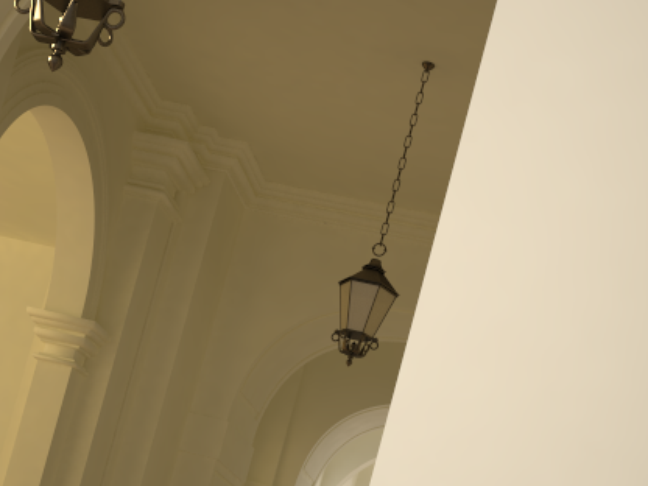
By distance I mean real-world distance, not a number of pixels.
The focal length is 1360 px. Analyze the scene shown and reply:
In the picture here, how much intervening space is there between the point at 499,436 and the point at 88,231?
12.0 meters

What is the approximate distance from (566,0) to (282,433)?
18.0 meters

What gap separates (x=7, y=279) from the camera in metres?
20.6

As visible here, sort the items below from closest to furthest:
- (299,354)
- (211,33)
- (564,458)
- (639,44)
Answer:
(564,458), (639,44), (211,33), (299,354)

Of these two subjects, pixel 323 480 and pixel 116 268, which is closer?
pixel 116 268

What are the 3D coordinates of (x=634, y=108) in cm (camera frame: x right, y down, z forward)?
(26, -11, 124)

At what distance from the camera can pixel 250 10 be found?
11.7m

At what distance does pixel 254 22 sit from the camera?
1188 centimetres

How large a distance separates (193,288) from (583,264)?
1307 centimetres

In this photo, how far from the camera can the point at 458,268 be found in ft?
3.97

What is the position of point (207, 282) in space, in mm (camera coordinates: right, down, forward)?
(-1212, 406, 14600)

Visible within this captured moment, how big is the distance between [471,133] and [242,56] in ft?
37.5

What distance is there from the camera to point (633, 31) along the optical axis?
4.13 ft

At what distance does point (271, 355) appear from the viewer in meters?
15.2

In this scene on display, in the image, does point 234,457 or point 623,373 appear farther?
point 234,457

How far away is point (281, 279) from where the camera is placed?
596 inches

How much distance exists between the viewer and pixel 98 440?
1315 centimetres

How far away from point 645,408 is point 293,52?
11198mm

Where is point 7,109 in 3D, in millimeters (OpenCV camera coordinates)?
(-2407, -981, 10866)

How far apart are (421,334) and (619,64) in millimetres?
285

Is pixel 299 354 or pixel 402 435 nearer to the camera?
pixel 402 435

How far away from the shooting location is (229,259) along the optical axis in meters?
15.2

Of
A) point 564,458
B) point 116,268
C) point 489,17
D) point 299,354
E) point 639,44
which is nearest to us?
point 564,458
